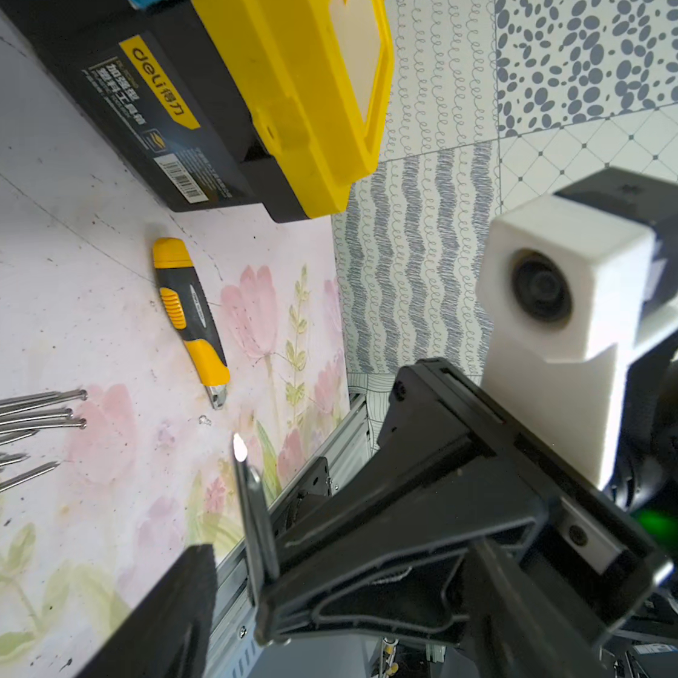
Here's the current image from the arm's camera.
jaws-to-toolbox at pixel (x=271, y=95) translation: Left 3.7 centimeters, then up 9.7 centimeters, then forward 19.0 centimeters.
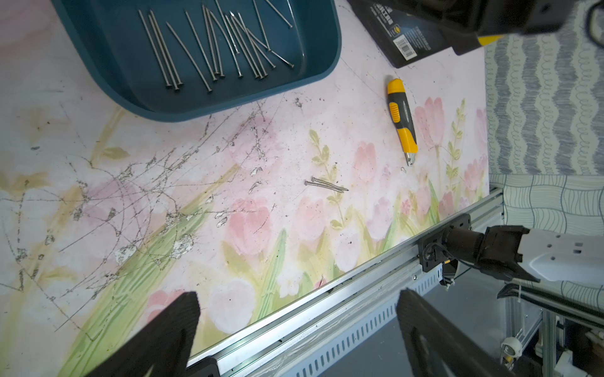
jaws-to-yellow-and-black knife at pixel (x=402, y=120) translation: Right 18.9 centimeters, then up 1.0 centimeters, then forward 32.8 centimeters.
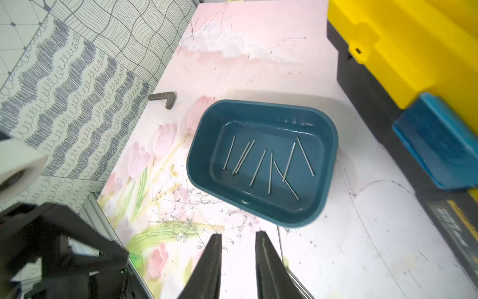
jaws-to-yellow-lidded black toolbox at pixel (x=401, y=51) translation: Right 13.3 centimeters, then up 9.1 centimeters, then forward 9.2 centimeters.
